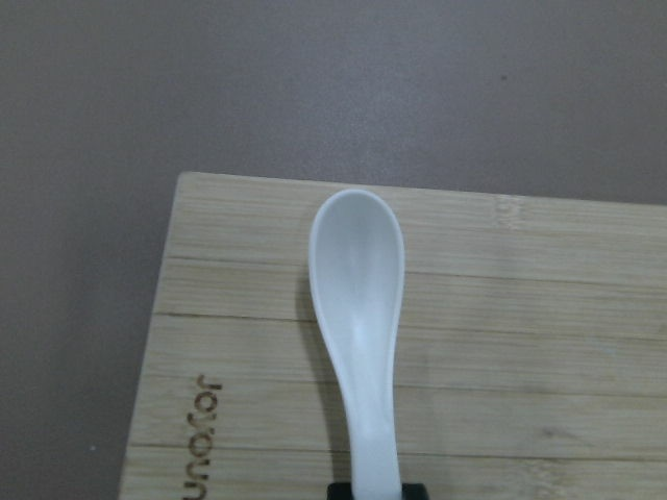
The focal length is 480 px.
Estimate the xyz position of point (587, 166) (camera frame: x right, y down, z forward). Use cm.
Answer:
(12.9, -4.2, 24.6)

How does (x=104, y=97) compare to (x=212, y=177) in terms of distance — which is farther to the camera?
(x=104, y=97)

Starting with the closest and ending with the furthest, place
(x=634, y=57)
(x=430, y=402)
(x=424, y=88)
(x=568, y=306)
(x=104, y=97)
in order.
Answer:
(x=430, y=402) → (x=568, y=306) → (x=104, y=97) → (x=424, y=88) → (x=634, y=57)

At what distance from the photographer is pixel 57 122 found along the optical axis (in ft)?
0.74

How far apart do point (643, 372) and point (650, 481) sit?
39 mm

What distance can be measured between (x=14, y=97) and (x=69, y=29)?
5.0 centimetres

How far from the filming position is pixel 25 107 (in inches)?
8.96

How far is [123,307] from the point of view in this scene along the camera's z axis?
0.627 ft

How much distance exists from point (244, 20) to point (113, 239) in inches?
5.70

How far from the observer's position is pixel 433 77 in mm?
262

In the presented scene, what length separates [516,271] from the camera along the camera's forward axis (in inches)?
7.83

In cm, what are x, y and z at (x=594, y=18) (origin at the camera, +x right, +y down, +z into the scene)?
(16.1, -14.3, 29.8)

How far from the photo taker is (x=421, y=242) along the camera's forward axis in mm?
201

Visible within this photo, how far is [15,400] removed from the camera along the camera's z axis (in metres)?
0.17

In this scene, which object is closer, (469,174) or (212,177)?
(212,177)

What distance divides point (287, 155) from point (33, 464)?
0.518ft

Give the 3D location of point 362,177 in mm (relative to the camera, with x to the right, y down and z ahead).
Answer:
(13, -34, 229)

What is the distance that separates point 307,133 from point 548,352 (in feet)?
0.48

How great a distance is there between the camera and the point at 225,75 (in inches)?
9.78

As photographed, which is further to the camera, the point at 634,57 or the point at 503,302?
the point at 634,57

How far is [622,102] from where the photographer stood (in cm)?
26.9

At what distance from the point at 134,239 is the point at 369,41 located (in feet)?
0.55

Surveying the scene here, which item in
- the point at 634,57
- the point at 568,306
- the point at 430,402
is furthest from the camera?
the point at 634,57
